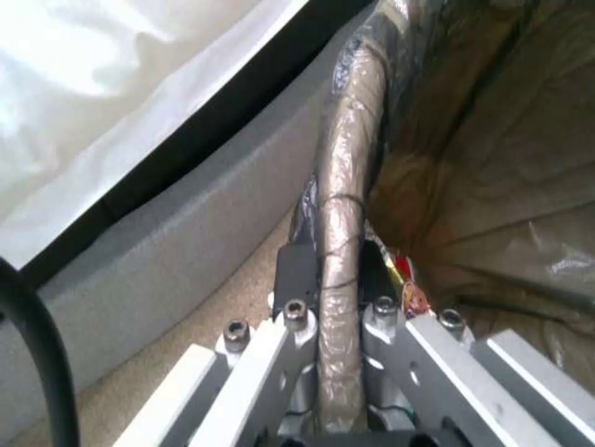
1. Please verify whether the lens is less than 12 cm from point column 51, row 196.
no
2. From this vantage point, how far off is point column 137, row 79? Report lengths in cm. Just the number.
24.0
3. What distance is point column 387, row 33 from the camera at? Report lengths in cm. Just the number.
11.6
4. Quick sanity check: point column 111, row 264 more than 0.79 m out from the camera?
no
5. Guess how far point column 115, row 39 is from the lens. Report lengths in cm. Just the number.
21.5
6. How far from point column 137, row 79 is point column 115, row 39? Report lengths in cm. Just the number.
2.8
